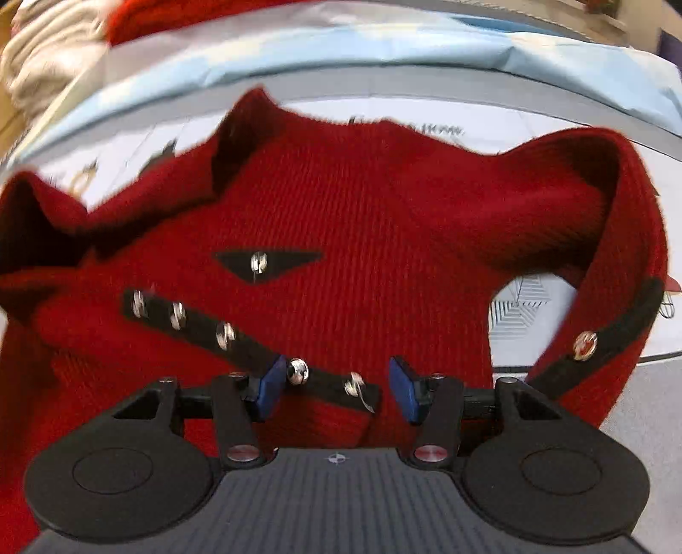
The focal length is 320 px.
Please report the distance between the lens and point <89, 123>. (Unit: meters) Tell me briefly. 0.492m from the camera.
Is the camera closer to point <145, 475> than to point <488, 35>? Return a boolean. True
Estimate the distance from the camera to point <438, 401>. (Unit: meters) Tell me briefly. Somewhere near 0.079m.
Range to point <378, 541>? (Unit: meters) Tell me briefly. 0.036m, roughly.
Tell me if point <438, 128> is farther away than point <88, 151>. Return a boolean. False
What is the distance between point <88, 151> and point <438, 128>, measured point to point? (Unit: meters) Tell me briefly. Looks like 0.603m.
